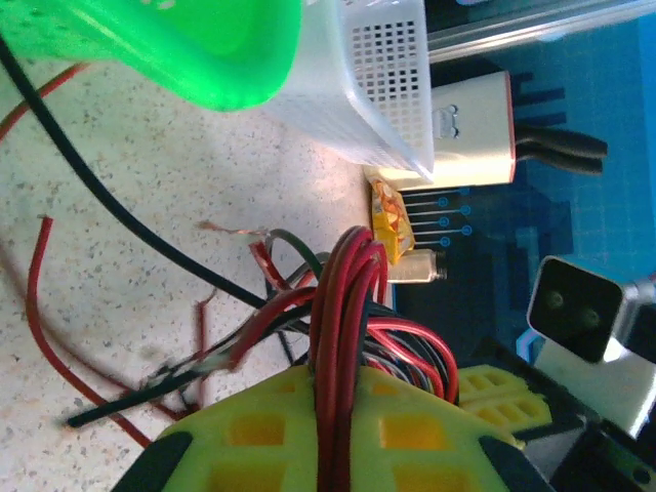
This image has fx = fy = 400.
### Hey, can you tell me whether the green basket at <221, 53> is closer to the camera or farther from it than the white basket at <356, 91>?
Closer.

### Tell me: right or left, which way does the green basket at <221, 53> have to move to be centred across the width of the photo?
Right.

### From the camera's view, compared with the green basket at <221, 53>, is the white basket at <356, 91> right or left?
Right.

